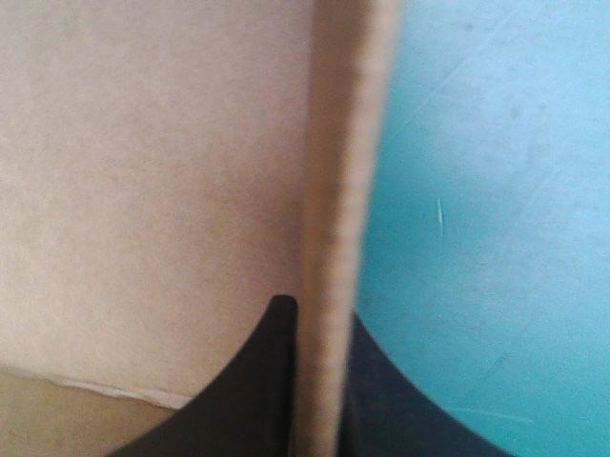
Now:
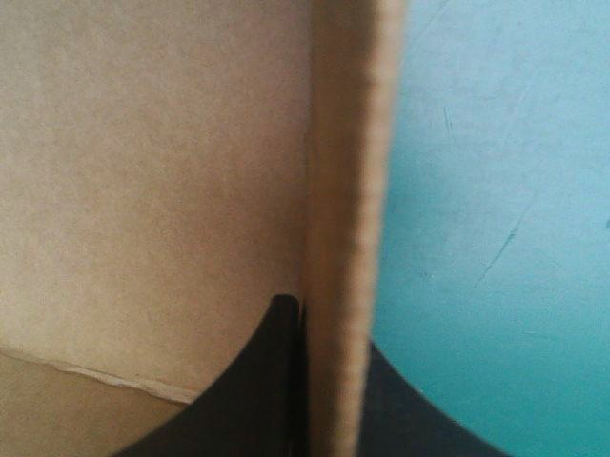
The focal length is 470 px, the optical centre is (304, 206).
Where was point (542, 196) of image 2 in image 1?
[545, 311]
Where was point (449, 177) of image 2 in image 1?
[435, 274]
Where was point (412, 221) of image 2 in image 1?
[385, 318]
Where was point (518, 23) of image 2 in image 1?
[541, 104]
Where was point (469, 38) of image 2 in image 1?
[477, 115]
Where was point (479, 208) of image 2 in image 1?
[468, 314]
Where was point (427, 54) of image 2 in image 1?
[423, 129]
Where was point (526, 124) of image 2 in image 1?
[536, 225]
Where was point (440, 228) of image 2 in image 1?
[419, 330]
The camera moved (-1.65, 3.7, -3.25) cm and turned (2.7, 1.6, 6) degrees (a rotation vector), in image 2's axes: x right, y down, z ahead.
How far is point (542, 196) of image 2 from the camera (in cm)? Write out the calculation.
Match in image 1: (545, 311)
Lens distortion: small
With the camera's turn undone = (545, 311) rotated by (-2.7, -1.6, -6) degrees = (542, 308)
Parallax in y = 308 − 196 = 112 px
Pixels from centre = 308 − 206 = 102 px
Depth = (focal length × move down − pixels from centre × move ahead) / parallax = (470 × 3.7 − 102 × (-3.25)) / 112 = (1739 − (-331.5)) / 112 = 2070.5 / 112 = 18.5 cm
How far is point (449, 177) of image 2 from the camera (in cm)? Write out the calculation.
Match in image 1: (435, 274)
Lens distortion: small
With the camera's turn undone = (435, 274) rotated by (-2.7, -1.6, -6) degrees = (429, 283)
Parallax in y = 283 − 177 = 106 px
Pixels from centre = 283 − 206 = 77 px
Depth = (focal length × move down − pixels from centre × move ahead) / parallax = (470 × 3.7 − 77 × (-3.25)) / 106 = (1739 − (-250.25)) / 106 = 1989.25 / 106 = 18.8 cm
